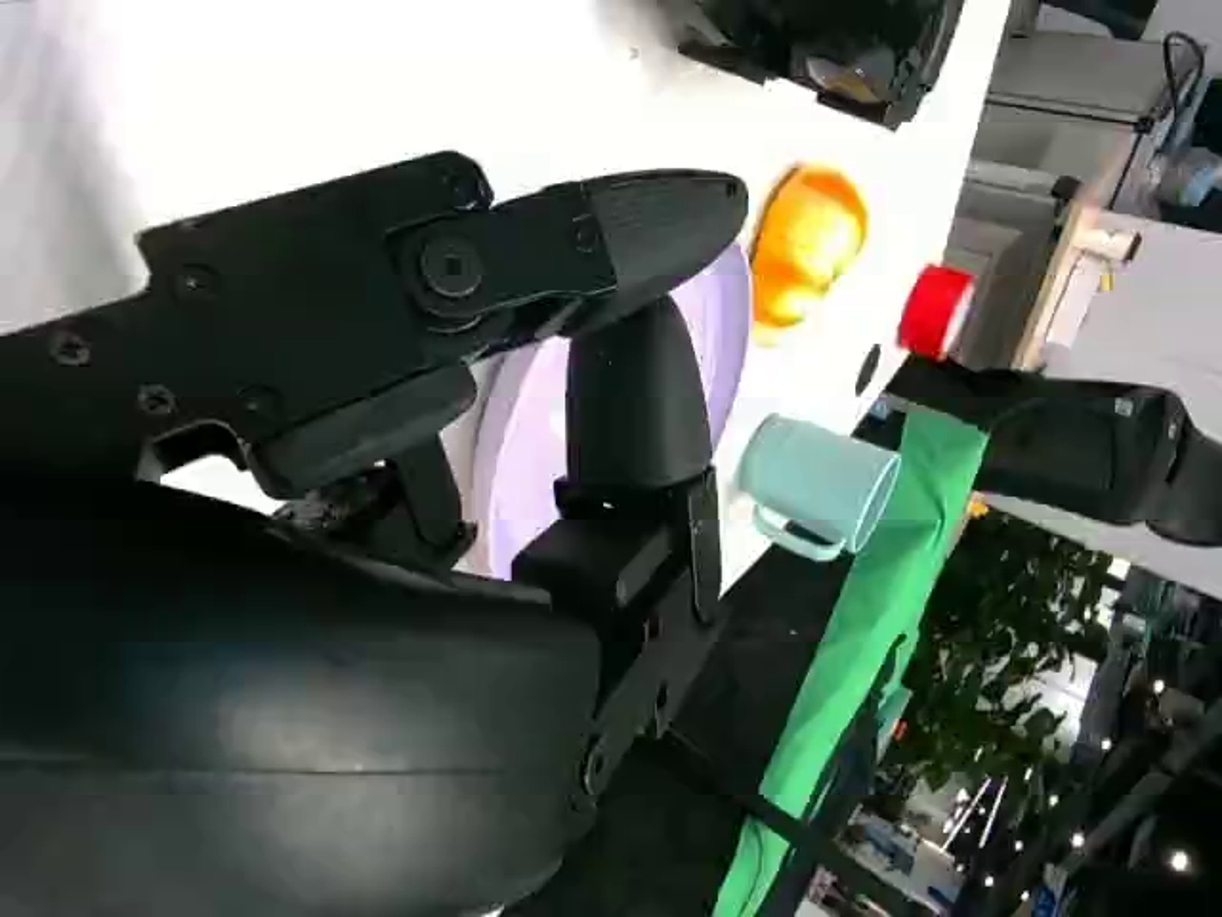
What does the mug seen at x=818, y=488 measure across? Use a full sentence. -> The span of the mug seen at x=818, y=488 from edge to edge is 11.4 centimetres.
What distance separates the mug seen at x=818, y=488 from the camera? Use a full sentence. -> The mug seen at x=818, y=488 sits 52.3 centimetres from the camera.
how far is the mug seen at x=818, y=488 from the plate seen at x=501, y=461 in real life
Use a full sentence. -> The straight-line distance between the plate seen at x=501, y=461 and the mug seen at x=818, y=488 is 31.0 centimetres.
